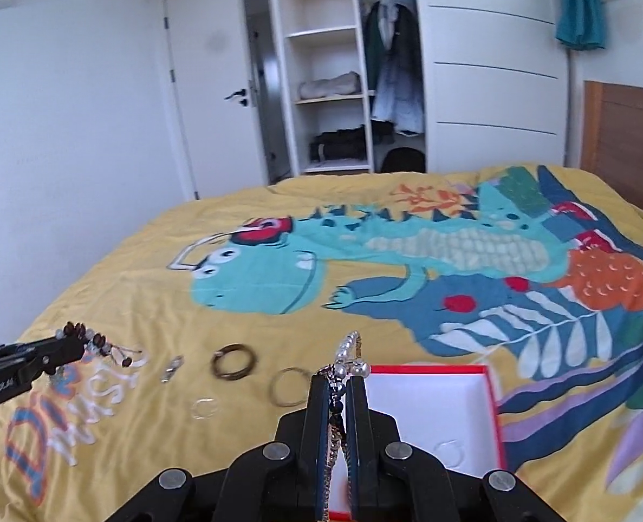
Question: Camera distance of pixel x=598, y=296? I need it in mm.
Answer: Approximately 465 millimeters.

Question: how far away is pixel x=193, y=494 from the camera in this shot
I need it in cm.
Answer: The camera is 5.8 centimeters from pixel x=193, y=494.

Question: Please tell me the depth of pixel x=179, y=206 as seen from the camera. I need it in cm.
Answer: Maybe 143.5 centimeters.

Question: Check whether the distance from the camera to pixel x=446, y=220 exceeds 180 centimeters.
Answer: no

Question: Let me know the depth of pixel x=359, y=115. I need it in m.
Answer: It's about 1.788 meters away.

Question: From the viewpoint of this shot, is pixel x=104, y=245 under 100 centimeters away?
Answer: no

